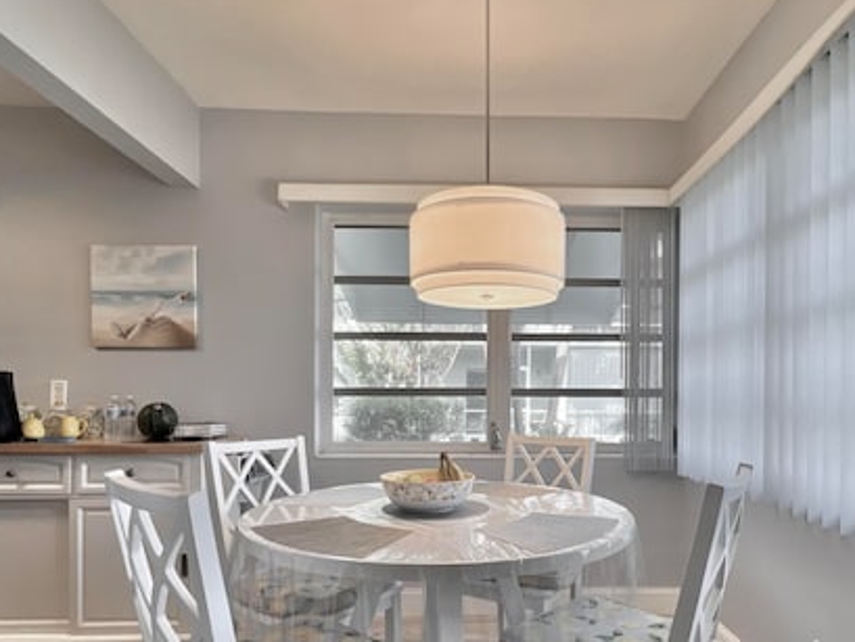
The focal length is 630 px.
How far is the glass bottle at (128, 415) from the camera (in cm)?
309.4
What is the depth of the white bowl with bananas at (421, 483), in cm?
179.0
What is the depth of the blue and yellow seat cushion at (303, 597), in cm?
158.8
